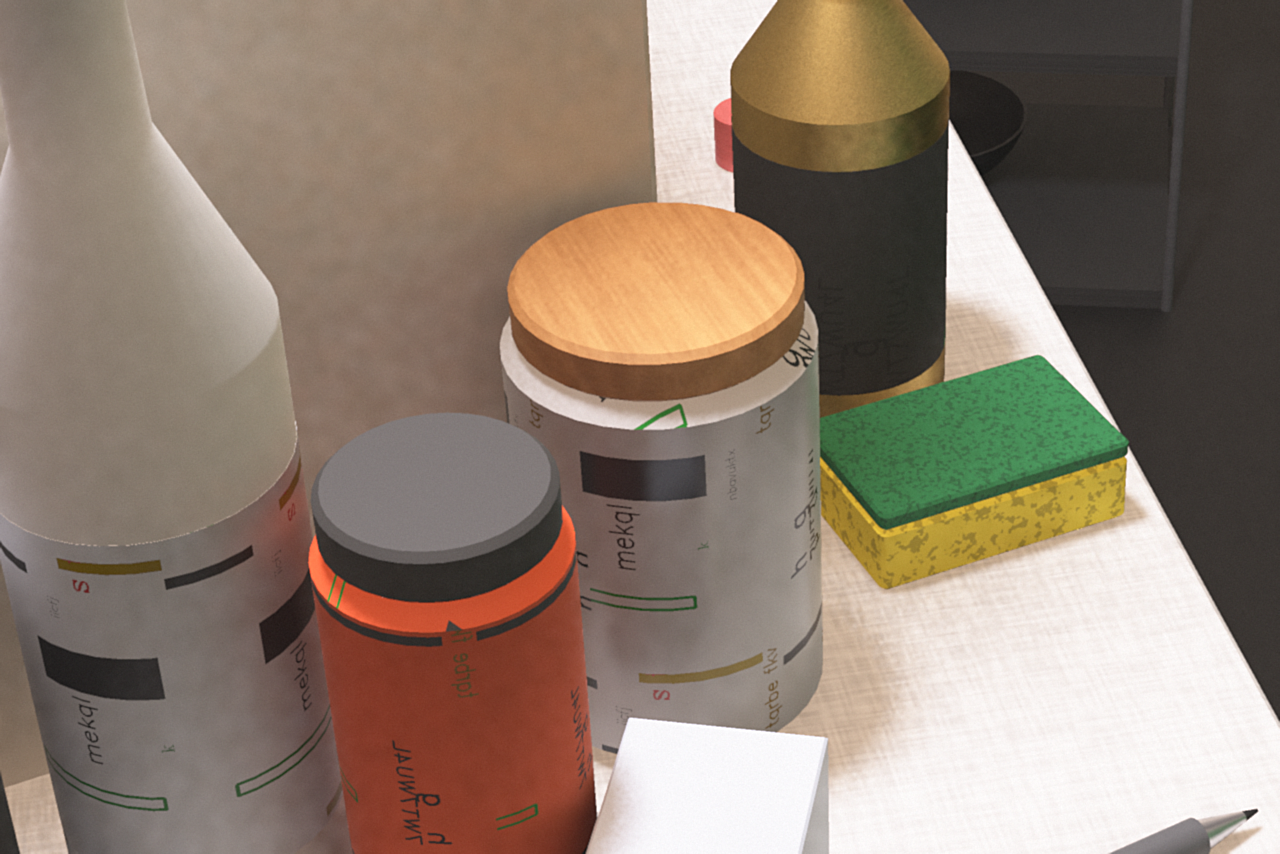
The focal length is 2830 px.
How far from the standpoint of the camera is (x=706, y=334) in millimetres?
730

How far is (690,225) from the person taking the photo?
30.49 inches

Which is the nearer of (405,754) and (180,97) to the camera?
(405,754)

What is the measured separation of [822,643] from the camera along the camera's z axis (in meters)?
0.824

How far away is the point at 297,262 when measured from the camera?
76.1 cm

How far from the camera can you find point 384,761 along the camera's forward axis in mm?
677

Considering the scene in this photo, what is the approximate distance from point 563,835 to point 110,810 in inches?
4.48

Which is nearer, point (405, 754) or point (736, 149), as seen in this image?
point (405, 754)

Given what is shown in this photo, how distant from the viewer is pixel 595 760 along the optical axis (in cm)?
80.9

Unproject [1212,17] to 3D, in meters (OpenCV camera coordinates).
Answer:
(0.564, -0.404, 2.785)

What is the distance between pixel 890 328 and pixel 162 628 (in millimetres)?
321

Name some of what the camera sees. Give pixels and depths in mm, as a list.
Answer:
- jar (679, 458): 737 mm

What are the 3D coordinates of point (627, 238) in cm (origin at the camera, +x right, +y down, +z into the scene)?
(-0.3, -5.1, 77.1)

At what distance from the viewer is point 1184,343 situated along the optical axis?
232.3 cm

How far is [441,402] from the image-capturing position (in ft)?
2.644

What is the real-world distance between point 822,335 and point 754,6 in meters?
0.311

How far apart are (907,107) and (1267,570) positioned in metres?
1.281

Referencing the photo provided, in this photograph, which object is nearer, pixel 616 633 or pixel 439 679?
pixel 439 679
